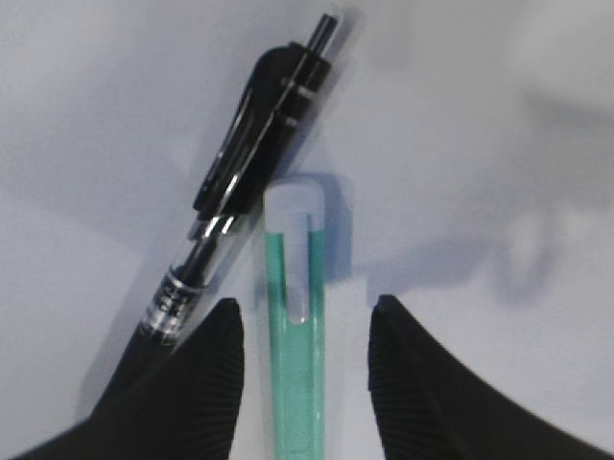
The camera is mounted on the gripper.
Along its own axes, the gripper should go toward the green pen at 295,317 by 0.1 inches left and 0.1 inches down.
